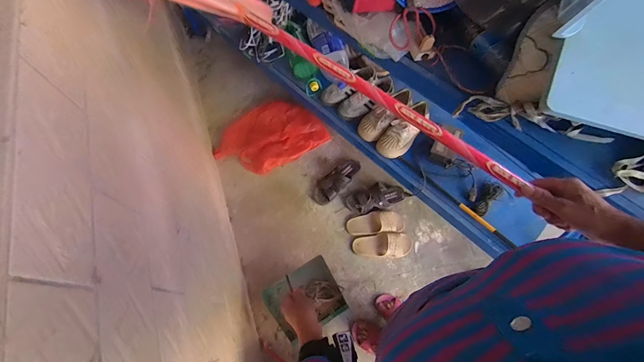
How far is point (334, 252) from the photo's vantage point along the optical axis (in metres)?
1.330

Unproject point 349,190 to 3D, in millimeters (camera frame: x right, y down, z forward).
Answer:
(125, 43, 1406)

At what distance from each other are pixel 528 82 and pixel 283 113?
111.0 centimetres

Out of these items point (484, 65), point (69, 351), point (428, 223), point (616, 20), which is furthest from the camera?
point (428, 223)

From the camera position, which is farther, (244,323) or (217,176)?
(217,176)

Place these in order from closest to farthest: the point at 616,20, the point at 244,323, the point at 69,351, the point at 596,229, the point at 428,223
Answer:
the point at 69,351 < the point at 596,229 < the point at 616,20 < the point at 244,323 < the point at 428,223

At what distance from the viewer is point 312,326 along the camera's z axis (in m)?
0.546

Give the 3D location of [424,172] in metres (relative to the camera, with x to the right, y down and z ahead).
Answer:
(0.366, -0.030, 1.120)

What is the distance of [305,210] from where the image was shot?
1404 mm

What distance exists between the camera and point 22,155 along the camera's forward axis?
351 millimetres

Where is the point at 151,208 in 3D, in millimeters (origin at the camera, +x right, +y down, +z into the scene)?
(-348, 55, 640)

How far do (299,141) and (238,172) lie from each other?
12.48 inches

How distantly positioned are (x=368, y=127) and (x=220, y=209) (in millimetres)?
679

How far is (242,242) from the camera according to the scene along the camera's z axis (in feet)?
4.338

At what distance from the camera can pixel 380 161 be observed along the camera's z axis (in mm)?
1168

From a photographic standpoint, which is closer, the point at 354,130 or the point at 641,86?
the point at 641,86

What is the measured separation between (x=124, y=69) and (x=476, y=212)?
3.604ft

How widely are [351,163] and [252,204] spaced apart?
1.579ft

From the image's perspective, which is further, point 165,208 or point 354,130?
point 354,130

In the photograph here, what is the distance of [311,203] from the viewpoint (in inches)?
55.56

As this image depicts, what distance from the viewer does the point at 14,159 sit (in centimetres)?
33.9

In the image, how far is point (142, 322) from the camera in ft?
1.586

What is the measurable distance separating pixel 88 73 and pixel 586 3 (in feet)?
2.638
